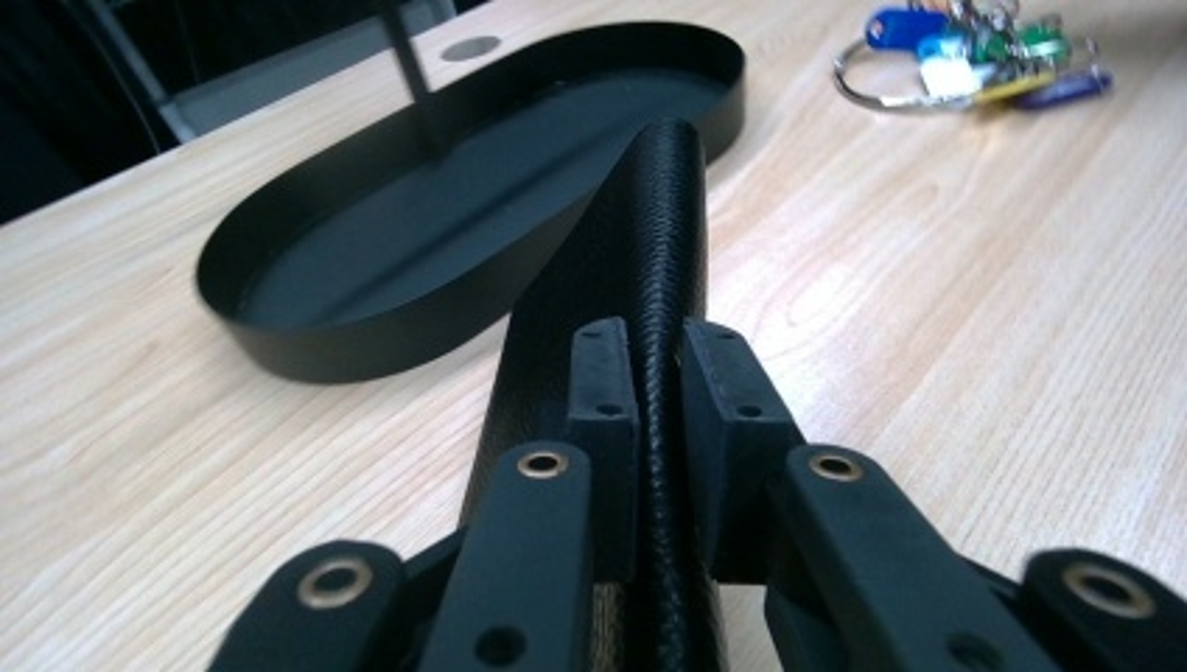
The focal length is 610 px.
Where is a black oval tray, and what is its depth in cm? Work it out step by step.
Pixel: (382, 250)
Edge pixels: (232, 334), (743, 55)
Span in the image = sqrt((743 - 232)**2 + (334 - 55)**2) = 582 px
Physical span ~ 27.8 cm
Distance from the camera = focal length * physical span / span in the image = 610 * 27.8 / 582 = 29.1 cm
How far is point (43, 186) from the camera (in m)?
1.274
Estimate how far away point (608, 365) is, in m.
0.092
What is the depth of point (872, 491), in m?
0.066
